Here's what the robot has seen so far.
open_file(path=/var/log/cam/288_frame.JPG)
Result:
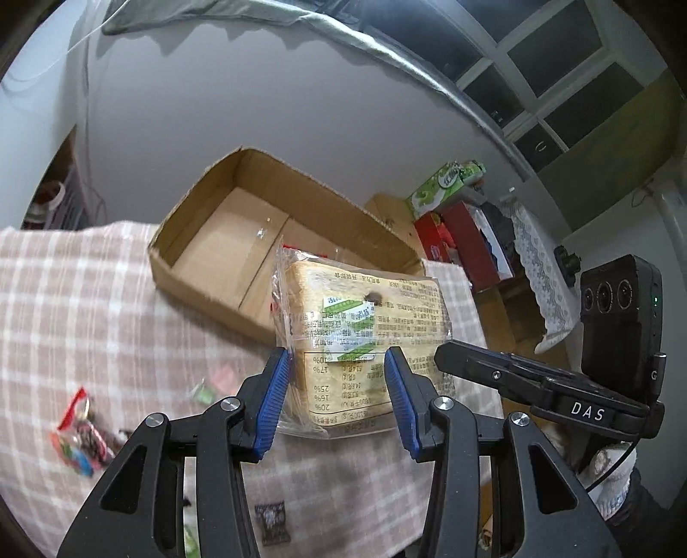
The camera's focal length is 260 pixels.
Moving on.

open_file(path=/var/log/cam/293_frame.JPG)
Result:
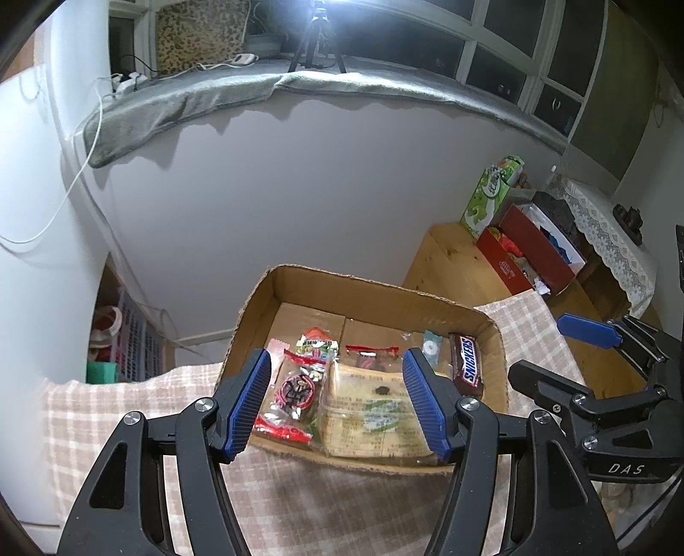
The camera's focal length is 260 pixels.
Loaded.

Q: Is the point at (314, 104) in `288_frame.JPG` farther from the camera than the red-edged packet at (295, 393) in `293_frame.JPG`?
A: yes
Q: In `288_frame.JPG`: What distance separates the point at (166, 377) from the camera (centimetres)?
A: about 18 centimetres
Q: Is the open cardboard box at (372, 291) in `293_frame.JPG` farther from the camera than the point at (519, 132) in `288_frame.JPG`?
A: no
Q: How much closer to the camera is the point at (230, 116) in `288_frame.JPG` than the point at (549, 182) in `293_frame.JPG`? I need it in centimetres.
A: 34 centimetres
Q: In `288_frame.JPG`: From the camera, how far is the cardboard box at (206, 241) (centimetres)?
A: about 24 centimetres
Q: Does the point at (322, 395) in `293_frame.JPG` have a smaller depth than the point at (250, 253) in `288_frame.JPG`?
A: yes
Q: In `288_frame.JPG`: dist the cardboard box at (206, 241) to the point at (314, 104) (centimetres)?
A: about 47 centimetres
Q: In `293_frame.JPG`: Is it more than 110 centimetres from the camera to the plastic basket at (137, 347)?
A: no
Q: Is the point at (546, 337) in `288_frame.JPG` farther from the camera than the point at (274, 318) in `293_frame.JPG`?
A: yes
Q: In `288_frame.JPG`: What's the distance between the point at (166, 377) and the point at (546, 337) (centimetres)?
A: about 130 centimetres
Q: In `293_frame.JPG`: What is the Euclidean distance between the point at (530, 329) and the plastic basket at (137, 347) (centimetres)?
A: about 94 centimetres
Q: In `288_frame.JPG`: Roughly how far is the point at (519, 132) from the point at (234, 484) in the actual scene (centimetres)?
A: about 232 centimetres
